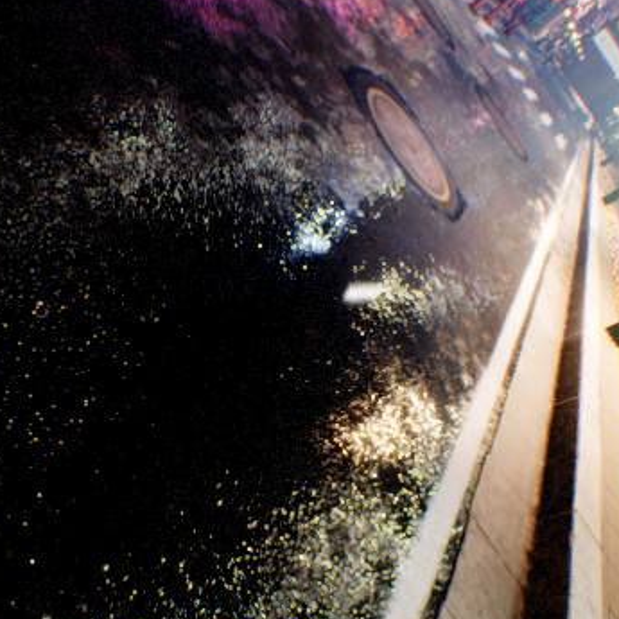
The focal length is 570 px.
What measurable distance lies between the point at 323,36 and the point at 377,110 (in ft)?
2.15

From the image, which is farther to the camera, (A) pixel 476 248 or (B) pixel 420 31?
(B) pixel 420 31

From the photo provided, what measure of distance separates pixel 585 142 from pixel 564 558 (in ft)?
110

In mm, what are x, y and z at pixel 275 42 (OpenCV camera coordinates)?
(-243, -1564, 3657)

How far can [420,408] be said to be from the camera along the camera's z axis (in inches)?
105

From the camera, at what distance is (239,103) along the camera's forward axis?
9.21 feet

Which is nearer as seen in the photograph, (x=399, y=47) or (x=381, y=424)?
(x=381, y=424)

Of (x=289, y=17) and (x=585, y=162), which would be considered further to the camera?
(x=585, y=162)

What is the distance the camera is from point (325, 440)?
76.8 inches

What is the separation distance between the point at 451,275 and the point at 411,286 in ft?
2.49

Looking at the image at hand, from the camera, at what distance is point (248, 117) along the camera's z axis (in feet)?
9.20

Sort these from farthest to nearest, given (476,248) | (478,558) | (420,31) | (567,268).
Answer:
(420,31) → (567,268) → (476,248) → (478,558)

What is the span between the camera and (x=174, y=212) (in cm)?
194

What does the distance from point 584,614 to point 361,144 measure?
2.85 meters

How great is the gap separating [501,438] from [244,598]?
2.19m

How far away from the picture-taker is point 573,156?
1967 centimetres

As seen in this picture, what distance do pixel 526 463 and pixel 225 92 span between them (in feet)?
8.07

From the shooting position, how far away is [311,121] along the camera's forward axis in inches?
136

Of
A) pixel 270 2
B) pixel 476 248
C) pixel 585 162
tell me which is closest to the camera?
pixel 270 2

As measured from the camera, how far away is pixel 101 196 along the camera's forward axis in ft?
5.53

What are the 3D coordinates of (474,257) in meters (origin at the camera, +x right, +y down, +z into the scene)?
(1.19, -0.35, 4.72)

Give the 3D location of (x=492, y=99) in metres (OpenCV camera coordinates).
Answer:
(2.91, -3.42, 10.88)

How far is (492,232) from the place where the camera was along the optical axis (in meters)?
5.65
